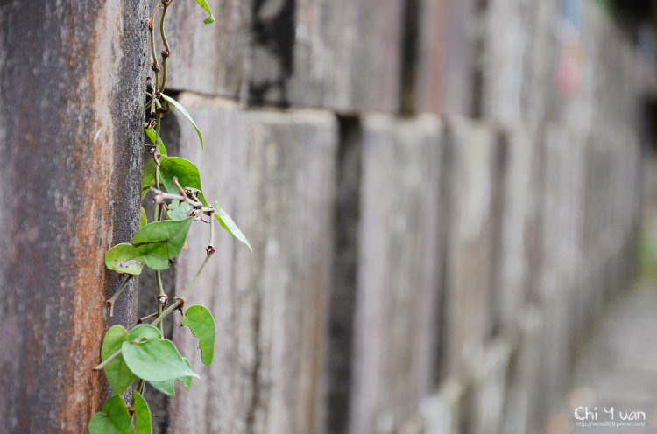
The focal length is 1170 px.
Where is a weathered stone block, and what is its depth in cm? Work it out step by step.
Pixel: (469, 241)
Endpoints: (462, 374), (473, 123)
Size in the image = √((473 − 462)² + (374 − 123)²) = 251 px
True size ≈ 36.6 cm
Depth = focal length × true size / size in the image = 1170 × 36.6 / 251 = 170.6 cm
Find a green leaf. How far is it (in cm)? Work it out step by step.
Pixel: (155, 360)
Endpoints: (122, 349), (198, 375)
Size in the image = √((198 − 122)² + (375 − 349)²) = 80 px
True size ≈ 4.4 cm
Depth = focal length × true size / size in the image = 1170 × 4.4 / 80 = 64.3 cm
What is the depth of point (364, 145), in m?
1.15
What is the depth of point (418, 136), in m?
1.37
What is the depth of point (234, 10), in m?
0.84
